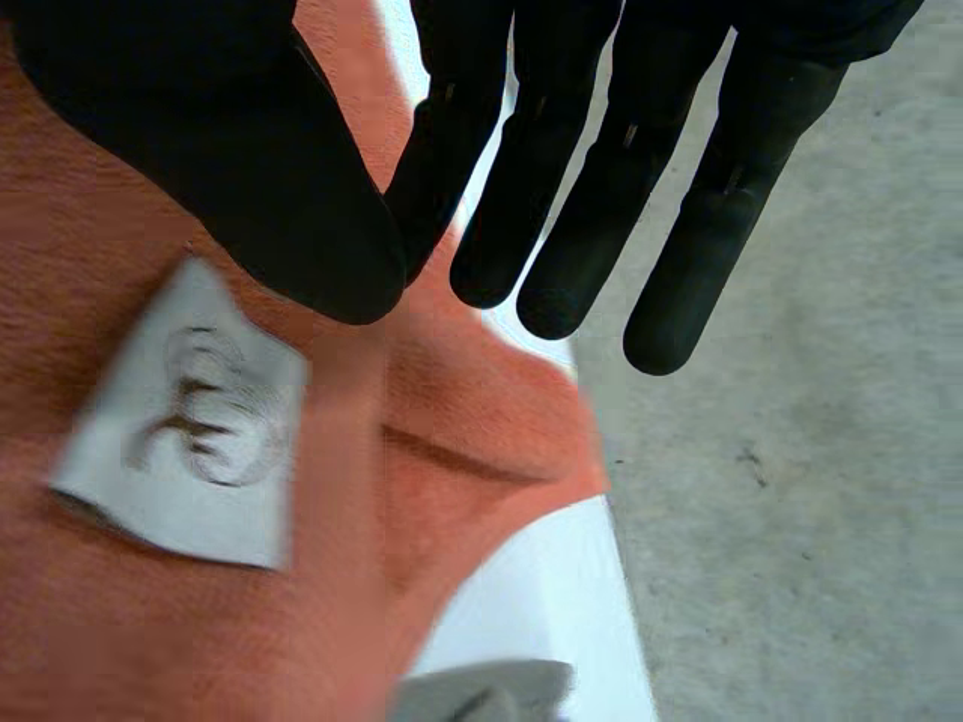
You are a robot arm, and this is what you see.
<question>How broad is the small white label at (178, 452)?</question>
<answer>That'd be about 5.1 cm.</answer>
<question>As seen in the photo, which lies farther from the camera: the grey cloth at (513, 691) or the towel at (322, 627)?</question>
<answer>The grey cloth, it's more distant.</answer>
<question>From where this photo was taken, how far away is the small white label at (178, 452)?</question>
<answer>The depth is 12.9 cm.</answer>
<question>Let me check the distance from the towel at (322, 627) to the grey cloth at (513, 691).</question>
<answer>The distance is about 8.0 cm.</answer>
